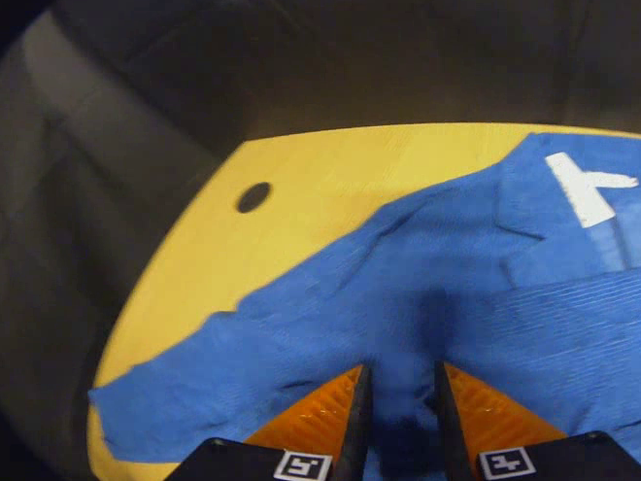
[request] From this vantage point, how far off is the spot at pixel 177,146?
[reply] 55.0 cm.
[request] Is a white label in the frame? Answer yes or no.
[reply] Yes.
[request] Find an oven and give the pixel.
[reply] I can't find the oven in this picture.
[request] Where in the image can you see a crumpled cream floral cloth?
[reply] I can't tell, because I don't see any crumpled cream floral cloth.
